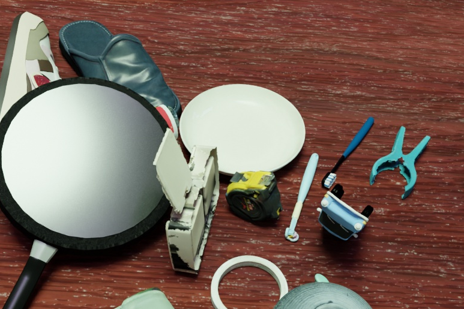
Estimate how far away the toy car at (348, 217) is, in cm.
67.7
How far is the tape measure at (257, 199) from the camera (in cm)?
71.8
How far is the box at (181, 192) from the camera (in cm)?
65.1
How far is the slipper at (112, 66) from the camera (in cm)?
84.8
